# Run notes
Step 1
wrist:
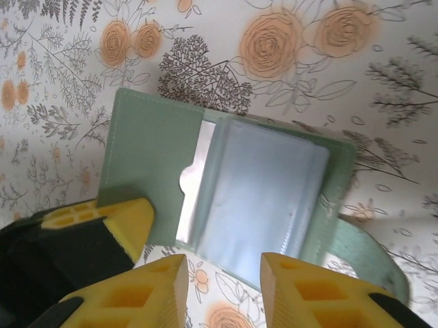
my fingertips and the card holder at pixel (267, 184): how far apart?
7.5 cm
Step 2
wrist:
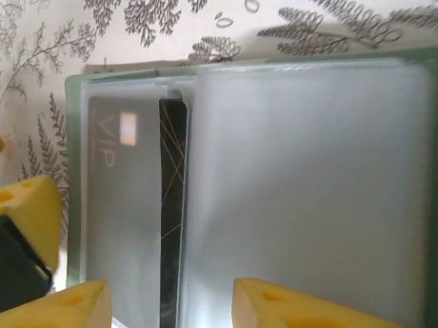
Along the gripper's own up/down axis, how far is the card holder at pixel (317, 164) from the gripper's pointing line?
3.4 cm up
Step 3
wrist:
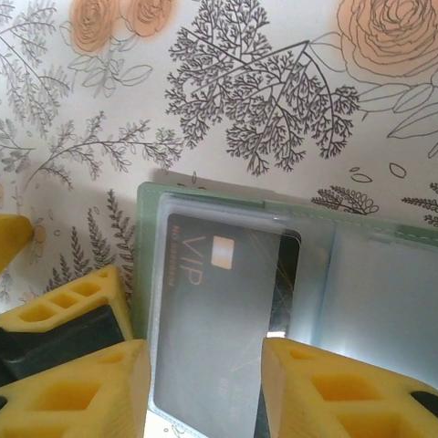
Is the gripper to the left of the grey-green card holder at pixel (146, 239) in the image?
no
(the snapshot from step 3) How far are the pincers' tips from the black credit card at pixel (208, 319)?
4.3 cm
